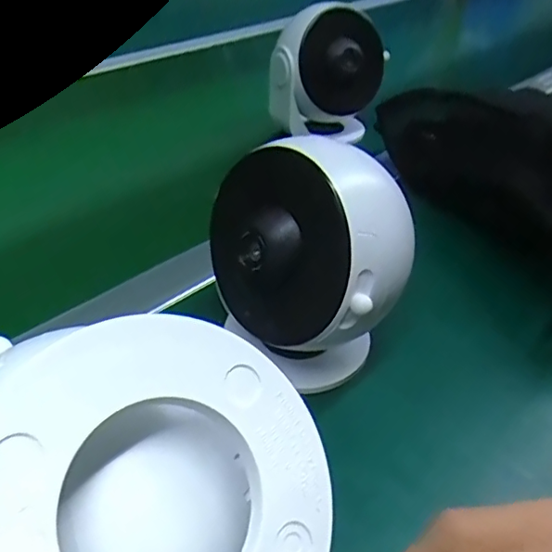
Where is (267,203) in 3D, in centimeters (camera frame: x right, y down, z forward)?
(-0.4, -3.5, 27.2)

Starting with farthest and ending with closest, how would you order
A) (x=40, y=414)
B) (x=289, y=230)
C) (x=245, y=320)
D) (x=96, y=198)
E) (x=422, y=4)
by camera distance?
(x=422, y=4) > (x=96, y=198) > (x=245, y=320) > (x=289, y=230) > (x=40, y=414)

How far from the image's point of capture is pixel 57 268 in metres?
0.828

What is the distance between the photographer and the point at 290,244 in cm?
26.5

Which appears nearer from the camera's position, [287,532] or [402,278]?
[287,532]

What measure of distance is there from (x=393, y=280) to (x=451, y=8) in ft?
3.695

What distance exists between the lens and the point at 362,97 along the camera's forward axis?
0.535 meters

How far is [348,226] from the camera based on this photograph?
24.3 cm

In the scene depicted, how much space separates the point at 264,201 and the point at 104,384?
158 mm

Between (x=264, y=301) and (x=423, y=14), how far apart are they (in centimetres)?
120.6

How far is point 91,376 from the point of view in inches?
5.25

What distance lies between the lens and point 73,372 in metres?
0.132

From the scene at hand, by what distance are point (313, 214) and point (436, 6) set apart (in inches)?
45.93

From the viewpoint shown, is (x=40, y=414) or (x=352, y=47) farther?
(x=352, y=47)

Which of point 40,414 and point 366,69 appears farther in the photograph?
point 366,69

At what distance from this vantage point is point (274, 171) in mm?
269

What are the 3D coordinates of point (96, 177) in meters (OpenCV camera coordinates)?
(-0.254, -0.139, 0.796)

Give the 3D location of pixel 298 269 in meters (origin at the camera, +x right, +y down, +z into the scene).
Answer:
(0.010, -0.003, 0.264)

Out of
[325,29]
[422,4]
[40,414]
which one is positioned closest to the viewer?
[40,414]

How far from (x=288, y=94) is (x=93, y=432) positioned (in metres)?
0.458

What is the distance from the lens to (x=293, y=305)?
0.878 ft

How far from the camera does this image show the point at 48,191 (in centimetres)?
81.1

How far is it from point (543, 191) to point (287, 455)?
0.297 metres
